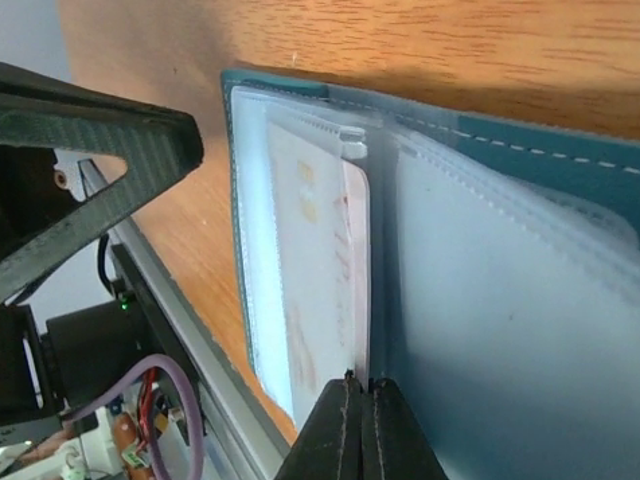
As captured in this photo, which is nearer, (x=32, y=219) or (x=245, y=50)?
(x=245, y=50)

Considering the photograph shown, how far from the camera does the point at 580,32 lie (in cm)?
5.9

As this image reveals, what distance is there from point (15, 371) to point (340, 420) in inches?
12.61

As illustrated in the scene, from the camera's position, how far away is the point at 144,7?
8.93 inches

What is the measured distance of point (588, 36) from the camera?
58 millimetres

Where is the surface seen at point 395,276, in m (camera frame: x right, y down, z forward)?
(0.014, 0.007, 0.096)

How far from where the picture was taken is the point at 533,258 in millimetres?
66

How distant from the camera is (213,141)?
0.190m

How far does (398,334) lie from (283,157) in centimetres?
4.8

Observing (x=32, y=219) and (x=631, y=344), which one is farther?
(x=32, y=219)

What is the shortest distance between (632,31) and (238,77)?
0.384 ft

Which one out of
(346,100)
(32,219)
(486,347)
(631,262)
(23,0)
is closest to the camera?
(631,262)

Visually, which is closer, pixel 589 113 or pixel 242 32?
pixel 589 113

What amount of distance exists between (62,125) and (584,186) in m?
0.126

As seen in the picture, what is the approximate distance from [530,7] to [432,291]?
0.045 metres

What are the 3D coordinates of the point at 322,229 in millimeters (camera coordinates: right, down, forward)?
(1, -2, 109)

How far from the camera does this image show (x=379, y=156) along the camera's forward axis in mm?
92

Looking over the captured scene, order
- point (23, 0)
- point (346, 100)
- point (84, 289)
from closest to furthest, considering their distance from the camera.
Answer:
point (346, 100)
point (23, 0)
point (84, 289)

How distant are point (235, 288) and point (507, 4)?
0.162 meters

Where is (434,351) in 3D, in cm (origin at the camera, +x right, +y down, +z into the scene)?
(2.0, 1.9, 9.0)

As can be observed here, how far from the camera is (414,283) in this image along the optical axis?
3.58 inches

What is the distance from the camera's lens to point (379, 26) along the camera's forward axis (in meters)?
0.091

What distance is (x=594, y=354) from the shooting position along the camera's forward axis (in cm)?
6.0
